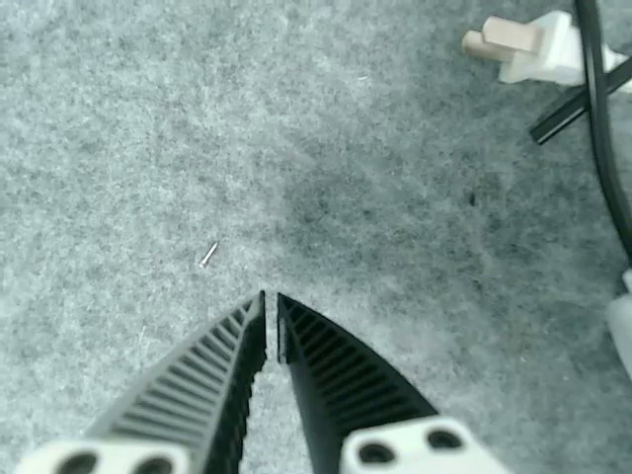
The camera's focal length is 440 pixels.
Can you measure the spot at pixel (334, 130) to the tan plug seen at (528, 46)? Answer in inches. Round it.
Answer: 2 inches
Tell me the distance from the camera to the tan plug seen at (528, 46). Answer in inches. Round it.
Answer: 5 inches
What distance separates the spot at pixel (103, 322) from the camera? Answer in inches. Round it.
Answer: 6 inches
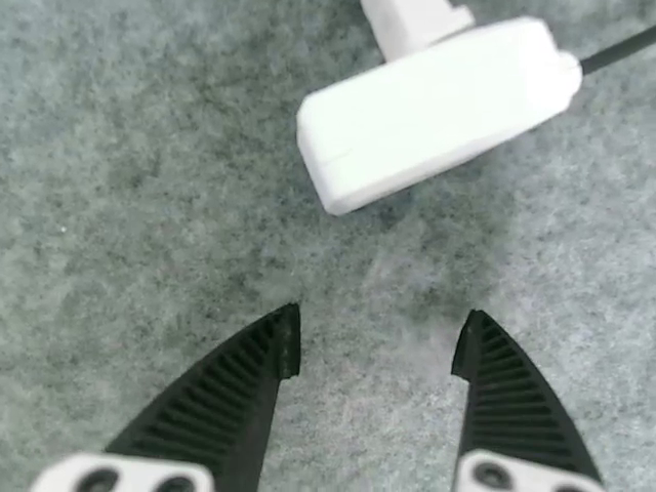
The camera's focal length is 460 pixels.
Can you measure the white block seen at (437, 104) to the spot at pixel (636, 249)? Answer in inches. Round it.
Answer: 3 inches
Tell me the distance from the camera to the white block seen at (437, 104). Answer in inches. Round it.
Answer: 3 inches
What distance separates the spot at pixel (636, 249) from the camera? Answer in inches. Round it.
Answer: 5 inches
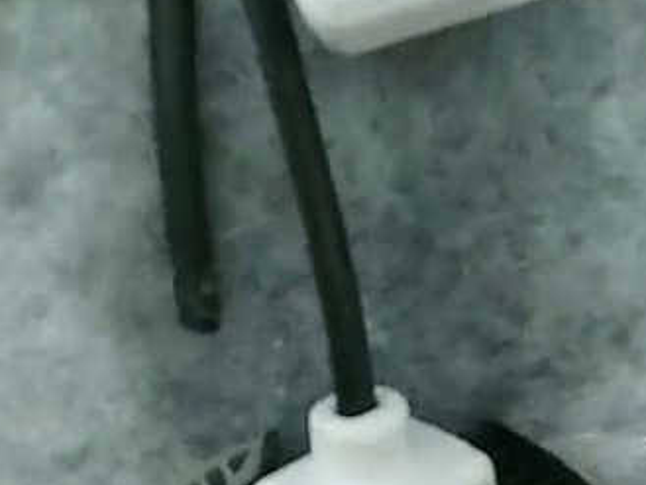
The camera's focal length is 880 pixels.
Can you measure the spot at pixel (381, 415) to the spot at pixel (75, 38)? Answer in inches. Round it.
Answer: 2 inches
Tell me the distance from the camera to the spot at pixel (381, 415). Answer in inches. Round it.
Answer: 4 inches
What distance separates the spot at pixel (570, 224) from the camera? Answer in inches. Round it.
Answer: 4 inches
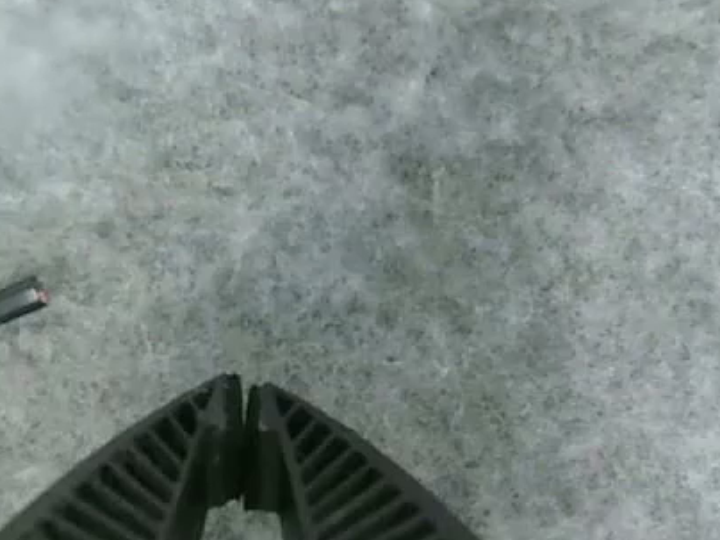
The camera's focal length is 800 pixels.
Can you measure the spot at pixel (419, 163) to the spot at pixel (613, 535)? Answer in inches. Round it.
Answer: 3 inches
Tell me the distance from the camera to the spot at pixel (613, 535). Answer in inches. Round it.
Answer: 6 inches
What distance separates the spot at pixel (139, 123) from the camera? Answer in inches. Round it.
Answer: 5 inches
